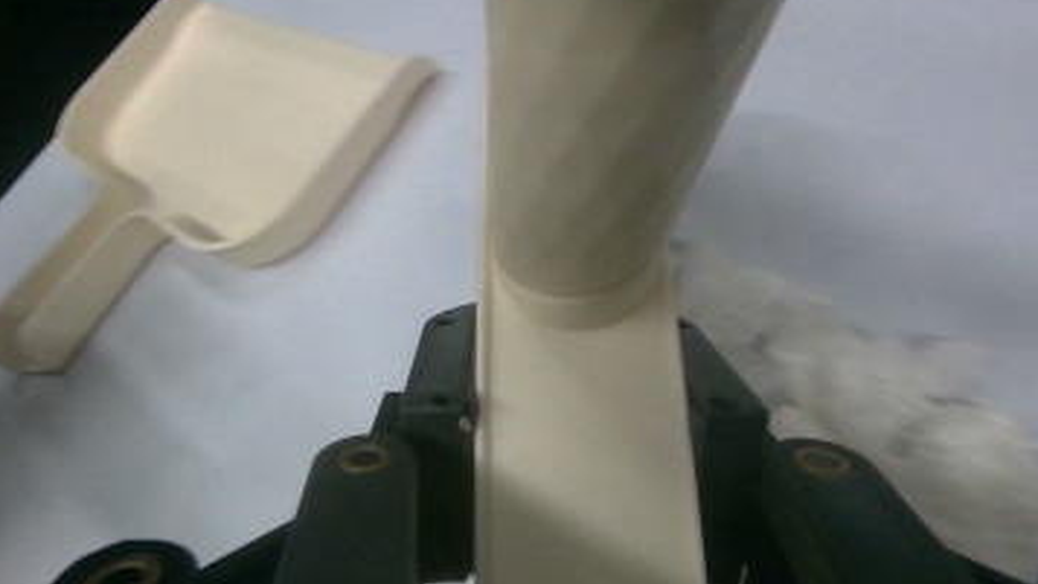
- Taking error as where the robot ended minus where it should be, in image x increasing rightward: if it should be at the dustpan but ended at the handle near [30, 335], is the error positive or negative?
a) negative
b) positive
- a
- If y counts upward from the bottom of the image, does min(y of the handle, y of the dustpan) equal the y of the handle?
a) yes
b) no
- a
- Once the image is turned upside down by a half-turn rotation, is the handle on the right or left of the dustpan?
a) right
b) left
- a
